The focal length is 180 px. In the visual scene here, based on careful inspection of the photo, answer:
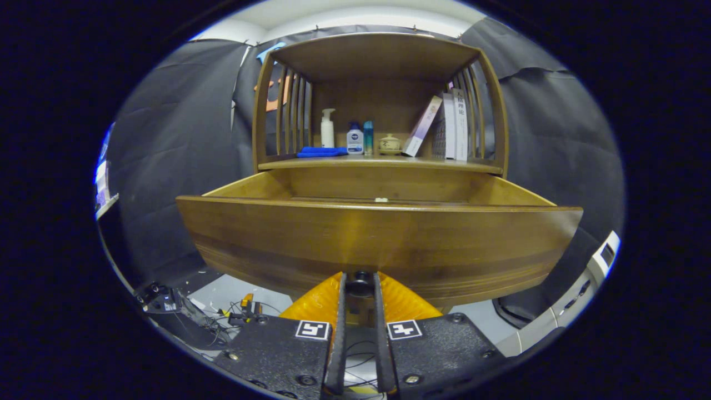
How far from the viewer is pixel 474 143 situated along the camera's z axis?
1.293 ft

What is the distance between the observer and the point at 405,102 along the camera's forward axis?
0.56 metres

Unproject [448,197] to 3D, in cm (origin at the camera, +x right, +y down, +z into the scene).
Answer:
(22.6, -1.4, 42.2)

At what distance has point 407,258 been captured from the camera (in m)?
0.14

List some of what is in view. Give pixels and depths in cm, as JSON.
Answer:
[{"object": "wooden drawer", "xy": [377, 239], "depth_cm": 13.9}, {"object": "dark drawer knob", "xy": [360, 288], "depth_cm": 12.8}, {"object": "blue cloth", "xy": [322, 151], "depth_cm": 52.8}, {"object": "small lidded pot", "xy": [389, 144], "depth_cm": 55.7}, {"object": "white pump bottle", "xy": [328, 128], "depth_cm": 55.7}]

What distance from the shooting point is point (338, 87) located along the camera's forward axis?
56.3 centimetres

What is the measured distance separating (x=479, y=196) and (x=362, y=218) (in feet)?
1.15

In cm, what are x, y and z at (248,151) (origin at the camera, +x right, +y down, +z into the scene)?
(-74.1, -38.3, 96.7)

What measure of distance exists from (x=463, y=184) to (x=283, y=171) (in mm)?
461

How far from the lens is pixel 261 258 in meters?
0.16

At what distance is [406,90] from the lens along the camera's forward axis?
539 mm

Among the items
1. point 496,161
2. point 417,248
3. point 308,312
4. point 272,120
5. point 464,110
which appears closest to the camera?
point 308,312

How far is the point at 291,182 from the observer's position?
0.46 m

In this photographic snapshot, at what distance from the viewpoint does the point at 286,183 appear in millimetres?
438

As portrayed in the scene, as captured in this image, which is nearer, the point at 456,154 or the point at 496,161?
the point at 496,161

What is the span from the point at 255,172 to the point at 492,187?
515 mm

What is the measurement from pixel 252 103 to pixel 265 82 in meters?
0.88

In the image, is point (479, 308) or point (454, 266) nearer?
point (454, 266)
